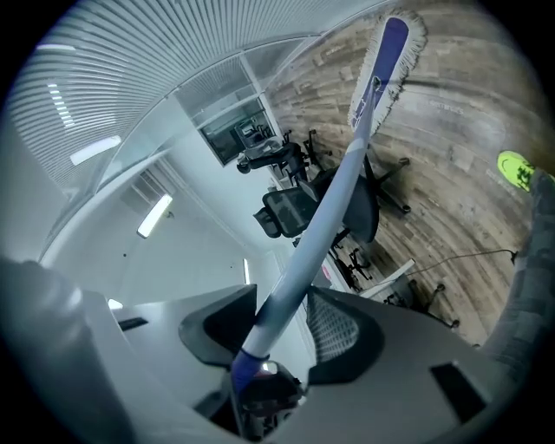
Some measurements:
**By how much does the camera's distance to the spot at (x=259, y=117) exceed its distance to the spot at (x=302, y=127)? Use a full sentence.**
From the viewpoint, the spot at (x=259, y=117) is farther than the spot at (x=302, y=127) by approximately 1.17 m.

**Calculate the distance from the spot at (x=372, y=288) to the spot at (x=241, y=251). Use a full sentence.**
Measured point to point, the spot at (x=372, y=288) and the spot at (x=241, y=251) are 5.21 m apart.

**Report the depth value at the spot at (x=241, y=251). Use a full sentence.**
The scene depth at the spot at (x=241, y=251) is 5.52 m.

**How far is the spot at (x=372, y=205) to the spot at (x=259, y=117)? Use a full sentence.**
distance from the spot at (x=372, y=205) to the spot at (x=259, y=117) is roughly 3.98 m

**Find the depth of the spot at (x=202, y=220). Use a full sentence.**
From where the picture was taken, the spot at (x=202, y=220) is about 4.17 m away.

